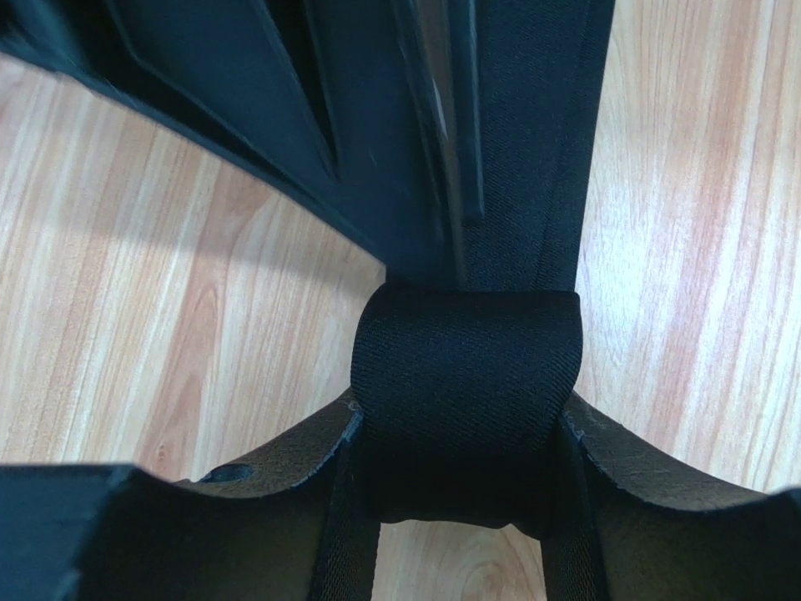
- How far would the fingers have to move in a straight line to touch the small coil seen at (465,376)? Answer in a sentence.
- The distance from the fingertips to the small coil seen at (465,376) is 3.4 centimeters.
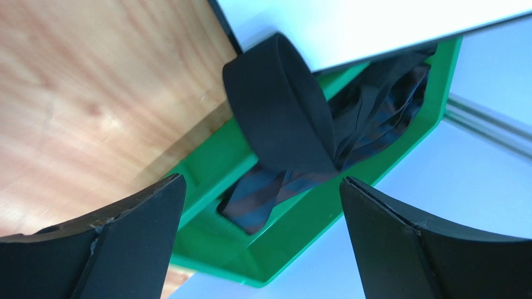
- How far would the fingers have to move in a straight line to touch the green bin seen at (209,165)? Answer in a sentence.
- The distance from the fingertips to the green bin seen at (209,165) is 8.2 centimeters.
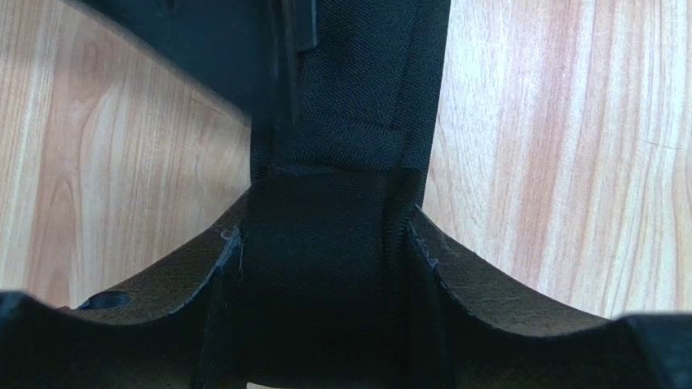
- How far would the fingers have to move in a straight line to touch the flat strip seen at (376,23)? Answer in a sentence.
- The distance from the fingertips to the flat strip seen at (376,23) is 5.4 centimeters.
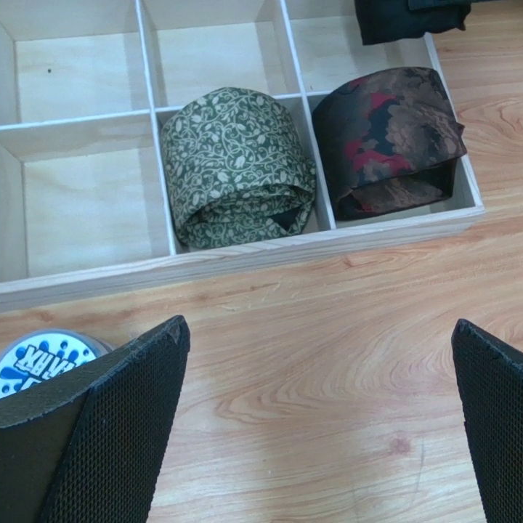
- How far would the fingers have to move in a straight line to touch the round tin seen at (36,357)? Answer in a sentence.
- The distance from the fingertips to the round tin seen at (36,357) is 19.7 centimeters.
